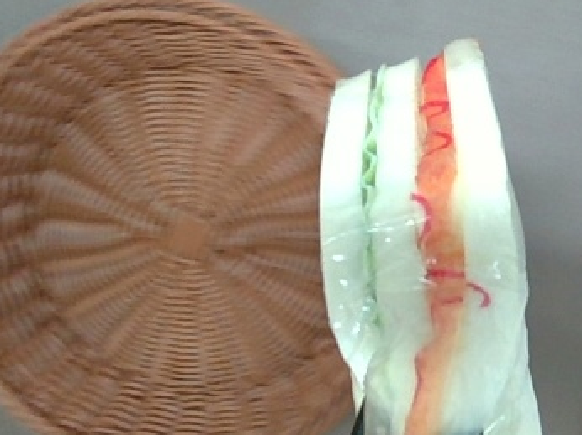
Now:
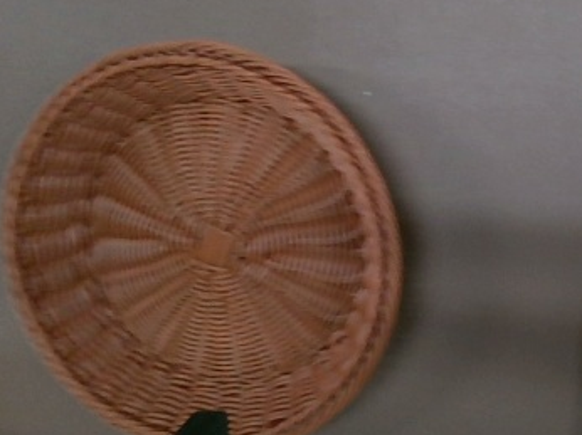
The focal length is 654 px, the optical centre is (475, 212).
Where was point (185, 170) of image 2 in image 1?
[158, 146]
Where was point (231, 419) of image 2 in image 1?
out of view
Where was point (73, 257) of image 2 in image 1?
[10, 240]
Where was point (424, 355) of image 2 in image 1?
hidden
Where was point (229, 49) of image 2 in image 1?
[228, 7]
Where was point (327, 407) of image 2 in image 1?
[314, 424]
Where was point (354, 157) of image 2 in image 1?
hidden
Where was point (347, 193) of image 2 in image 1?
hidden
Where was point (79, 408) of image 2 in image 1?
[2, 421]
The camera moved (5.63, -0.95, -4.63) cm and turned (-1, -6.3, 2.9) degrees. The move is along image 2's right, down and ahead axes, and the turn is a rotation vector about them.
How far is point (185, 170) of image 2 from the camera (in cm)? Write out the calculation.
In image 1: (158, 146)
Lens distortion: small
Corrected for the turn = (158, 146) rotated by (1, 6.3, -2.9) degrees = (239, 151)
Disparity in x = 239 - 185 = 54 px
Pixels from centre = 239 - 475 = -236 px
Depth = (focal length * move right - pixels from centre * move ahead) / disparity = (654 * 5.63 - (-236) * (-4.63)) / 54 = (3682.02 - 1092.68) / 54 = 2589.34 / 54 = 48.0 cm
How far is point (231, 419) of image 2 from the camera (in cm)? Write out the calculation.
In image 1: out of view, so can't triangulate
Estimated depth ≈ 48.4 cm
